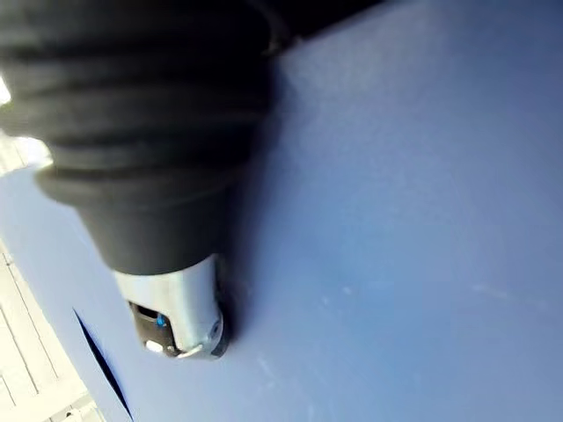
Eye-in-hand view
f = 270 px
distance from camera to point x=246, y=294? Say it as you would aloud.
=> Eleven centimetres
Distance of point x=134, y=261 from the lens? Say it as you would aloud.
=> Nine centimetres
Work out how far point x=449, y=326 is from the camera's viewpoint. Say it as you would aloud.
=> Eight centimetres
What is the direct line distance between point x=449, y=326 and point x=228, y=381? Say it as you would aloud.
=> Fourteen centimetres
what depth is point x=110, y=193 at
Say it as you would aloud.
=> Seven centimetres
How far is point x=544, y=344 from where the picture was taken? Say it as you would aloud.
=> Six centimetres
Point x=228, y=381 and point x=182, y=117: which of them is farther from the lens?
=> Point x=228, y=381
